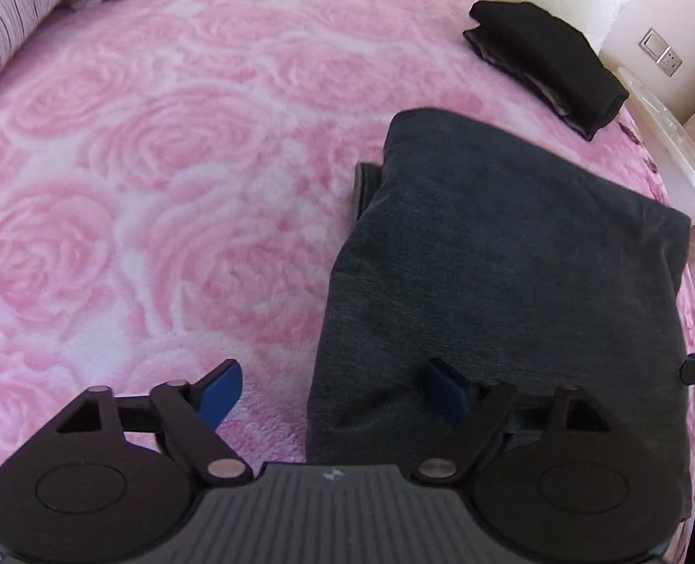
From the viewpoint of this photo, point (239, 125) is 222 millimeters away.
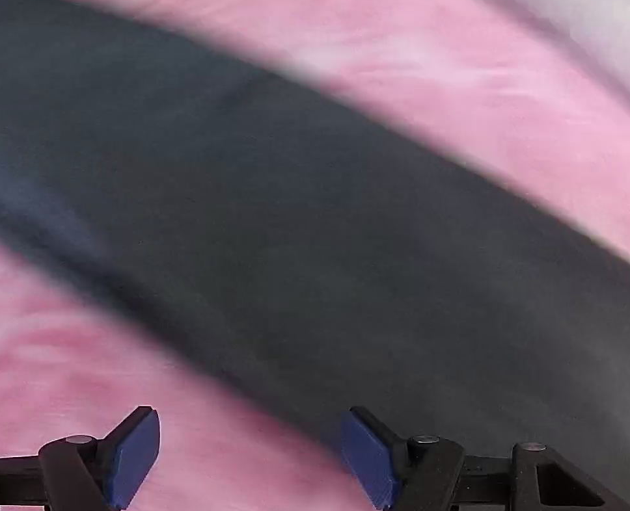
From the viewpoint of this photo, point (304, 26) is 323 millimeters away.
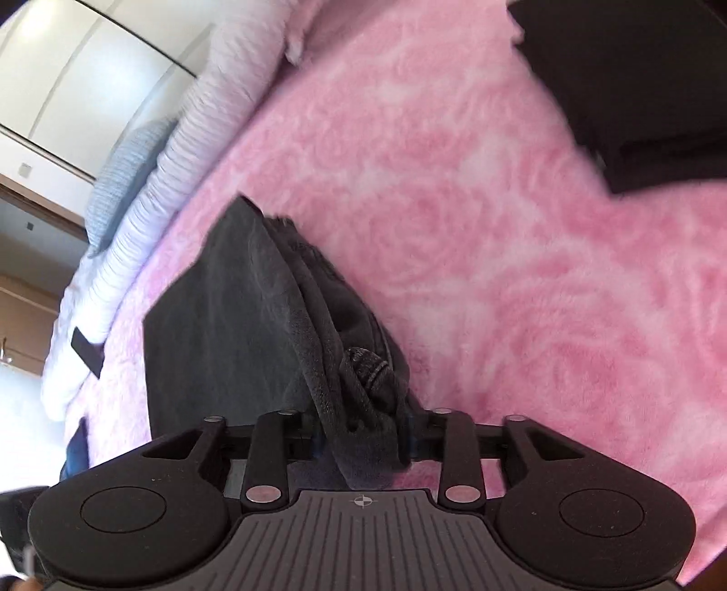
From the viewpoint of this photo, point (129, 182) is 593 millimeters away.
